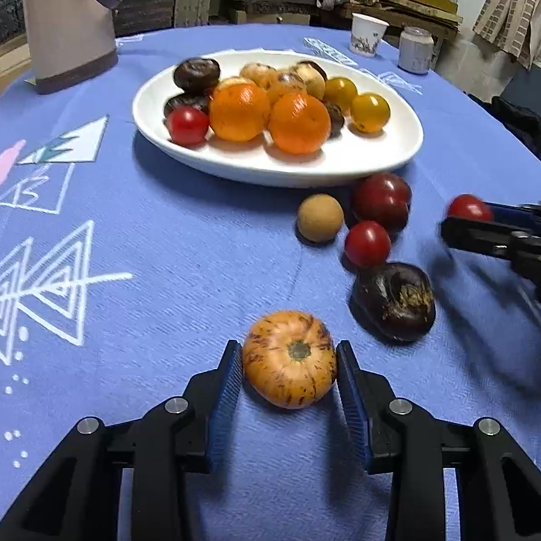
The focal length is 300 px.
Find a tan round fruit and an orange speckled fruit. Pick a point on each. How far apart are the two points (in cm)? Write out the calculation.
Tan round fruit: pixel (321, 218), depth ≈ 16.9 cm
Orange speckled fruit: pixel (289, 358), depth ≈ 10.9 cm
Offset in the image plane ≈ 6.4 cm
Depth offset = 16.9 - 10.9 = 6.0 cm
Total distance = √(offset in the image plane² + depth offset²) = √(6.4² + 6.0²) = 8.8 cm
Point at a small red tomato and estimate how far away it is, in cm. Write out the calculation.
Position in the image: (367, 243)
Opposite edges: (344, 245), (391, 245)
Apparent size = 391 - 344 = 47 px
True size ≈ 2.7 cm
Distance = focal length × true size / apparent size = 300 × 2.7 / 47 = 17.2 cm
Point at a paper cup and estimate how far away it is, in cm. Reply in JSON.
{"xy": [368, 33], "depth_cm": 43.8}
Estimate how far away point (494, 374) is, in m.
0.146
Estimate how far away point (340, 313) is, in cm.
15.9
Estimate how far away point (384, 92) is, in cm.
27.9
